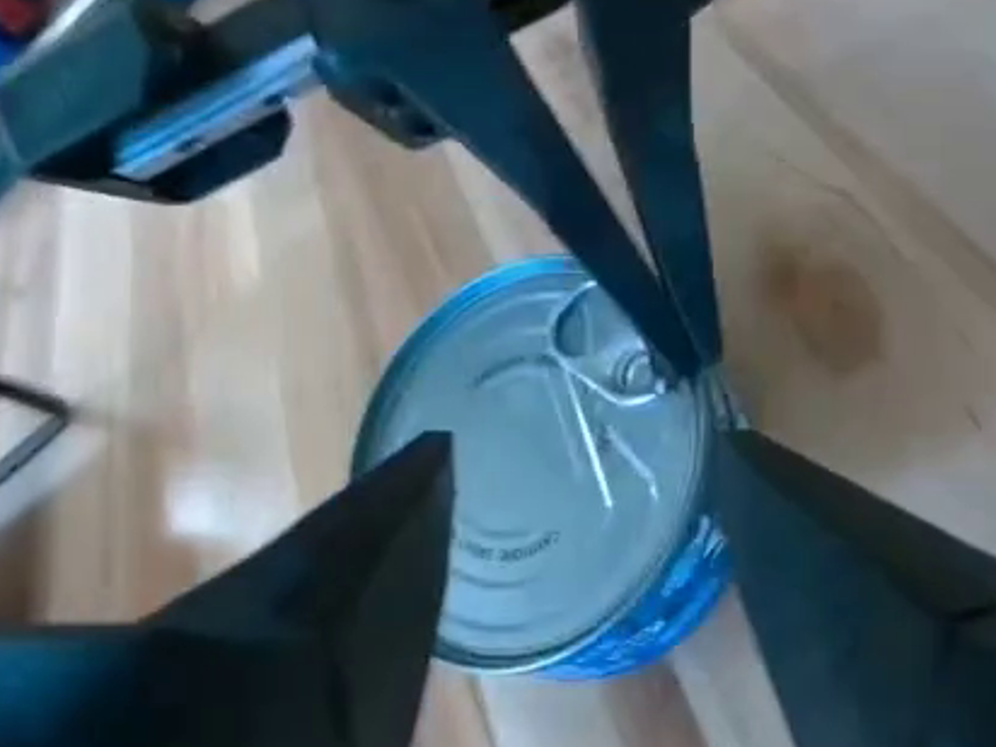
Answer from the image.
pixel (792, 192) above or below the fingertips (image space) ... above
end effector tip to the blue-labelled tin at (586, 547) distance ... 3.7 cm
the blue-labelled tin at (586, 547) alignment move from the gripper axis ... 0.1 cm right; 2.9 cm down
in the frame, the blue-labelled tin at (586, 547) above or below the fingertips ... below
